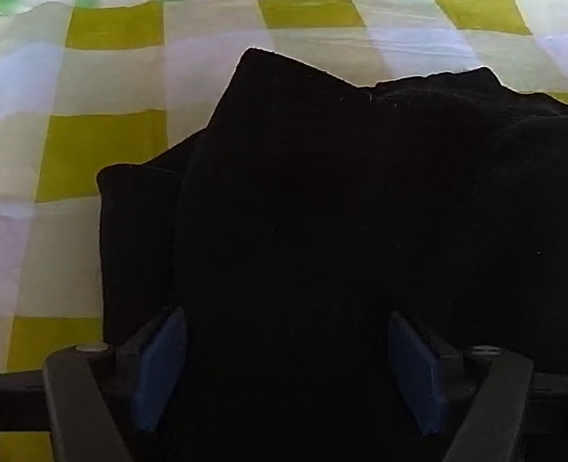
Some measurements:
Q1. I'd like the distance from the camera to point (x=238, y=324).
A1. Depth: 6.1 inches.

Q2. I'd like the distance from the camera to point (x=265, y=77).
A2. Depth: 8.2 inches.

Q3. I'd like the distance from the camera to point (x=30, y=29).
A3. Depth: 11.9 inches.

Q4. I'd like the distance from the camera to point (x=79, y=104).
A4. Depth: 10.2 inches.

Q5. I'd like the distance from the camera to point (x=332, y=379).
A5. Depth: 5.8 inches.

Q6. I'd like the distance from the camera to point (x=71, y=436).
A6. Depth: 2.9 inches.

